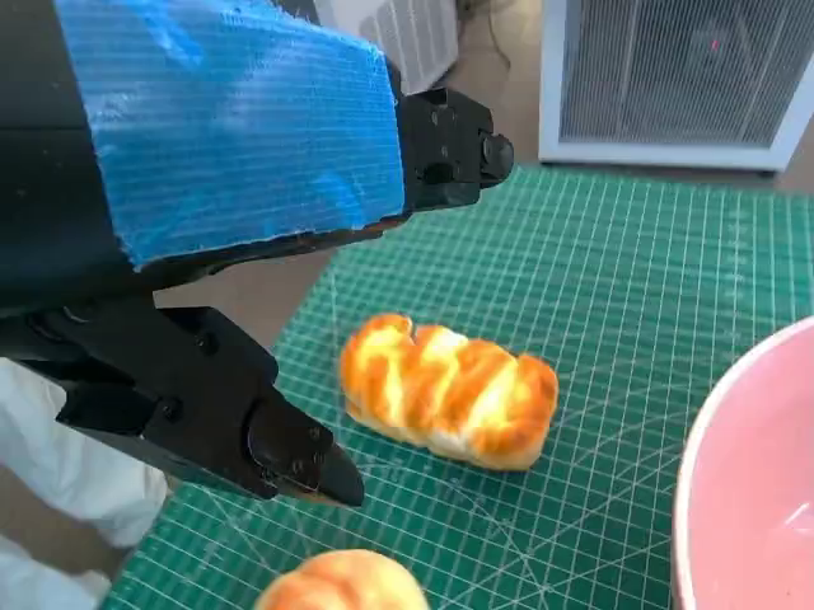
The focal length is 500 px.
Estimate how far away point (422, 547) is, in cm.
22.9
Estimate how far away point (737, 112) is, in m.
1.218
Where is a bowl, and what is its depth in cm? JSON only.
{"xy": [757, 472], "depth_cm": 18.1}
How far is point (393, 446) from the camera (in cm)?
26.3
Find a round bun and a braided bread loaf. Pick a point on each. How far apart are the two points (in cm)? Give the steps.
Round bun: pixel (345, 586), depth ≈ 18.7 cm
Braided bread loaf: pixel (448, 390), depth ≈ 23.3 cm
Gap in the image plane ≈ 7.9 cm
Depth gap = 23.3 - 18.7 = 4.6 cm
Distance = √(gap in the image plane² + depth gap²) = √(7.9² + 4.6²) = 9.1 cm
